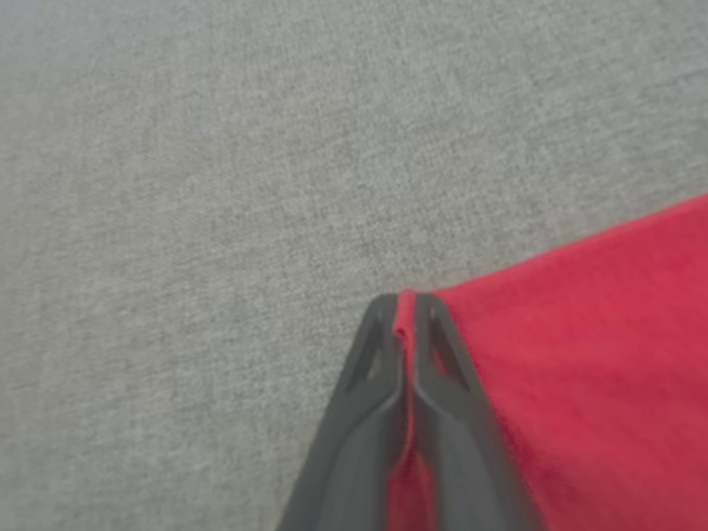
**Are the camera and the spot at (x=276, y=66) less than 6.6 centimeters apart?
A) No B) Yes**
A)

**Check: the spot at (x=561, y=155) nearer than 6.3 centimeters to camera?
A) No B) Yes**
A)

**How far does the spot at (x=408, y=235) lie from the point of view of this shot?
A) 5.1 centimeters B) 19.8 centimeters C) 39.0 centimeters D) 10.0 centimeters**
D)

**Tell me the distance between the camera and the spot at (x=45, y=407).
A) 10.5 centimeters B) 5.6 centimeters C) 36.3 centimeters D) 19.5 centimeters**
A)

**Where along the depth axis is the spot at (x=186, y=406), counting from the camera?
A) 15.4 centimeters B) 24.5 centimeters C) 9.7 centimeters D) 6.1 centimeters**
C)

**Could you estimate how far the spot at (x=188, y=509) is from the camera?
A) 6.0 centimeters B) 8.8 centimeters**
B)

